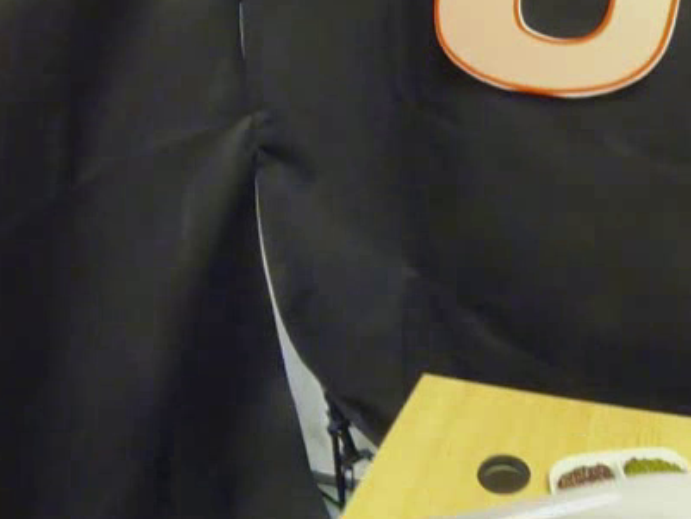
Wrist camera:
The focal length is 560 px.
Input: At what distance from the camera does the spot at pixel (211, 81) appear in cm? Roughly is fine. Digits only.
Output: 71
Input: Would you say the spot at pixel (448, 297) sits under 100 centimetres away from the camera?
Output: yes
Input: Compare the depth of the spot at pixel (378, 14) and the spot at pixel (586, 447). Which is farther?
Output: spot at pixel (378, 14)
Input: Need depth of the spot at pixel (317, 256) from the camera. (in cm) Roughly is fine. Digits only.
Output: 82
